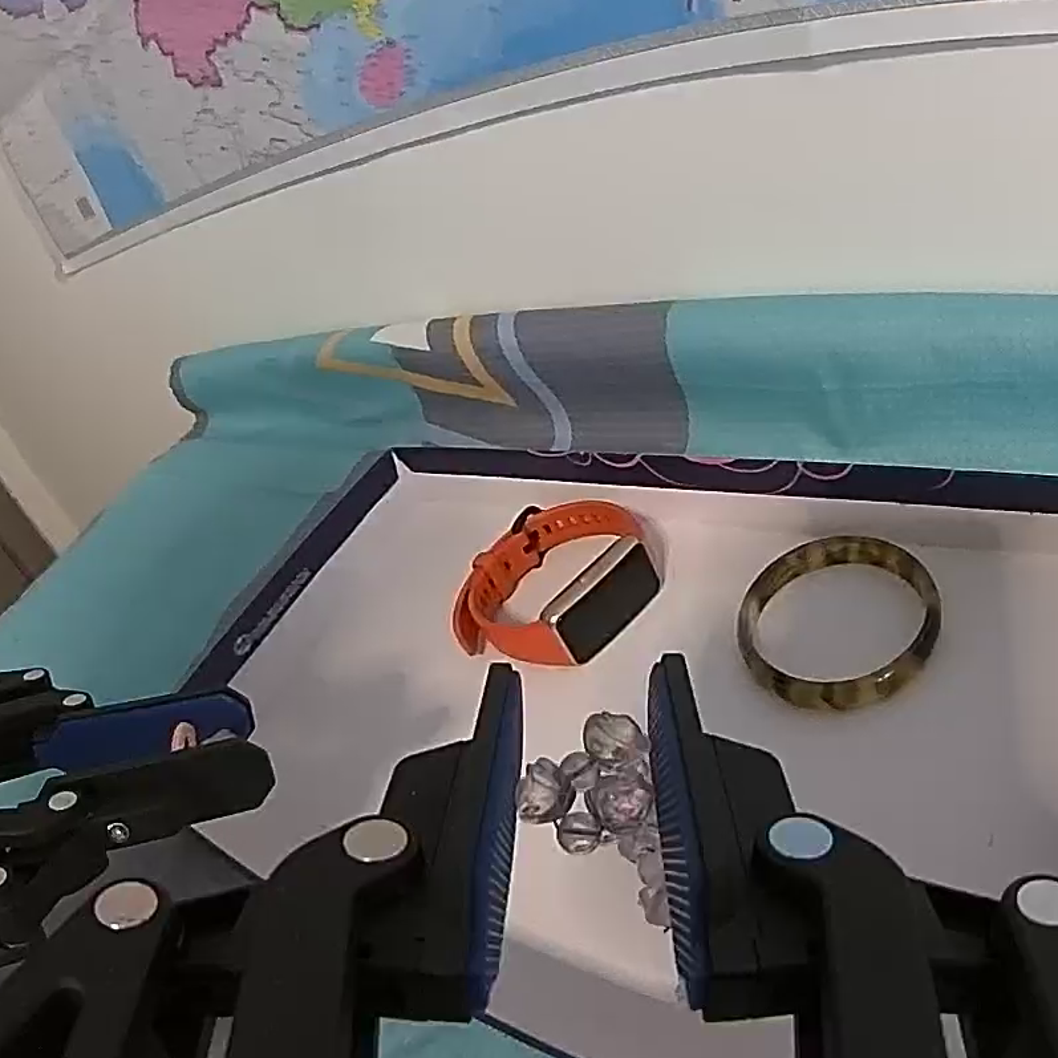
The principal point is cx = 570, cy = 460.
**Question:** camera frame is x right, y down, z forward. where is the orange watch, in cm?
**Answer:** (0.8, 3.6, 25.7)

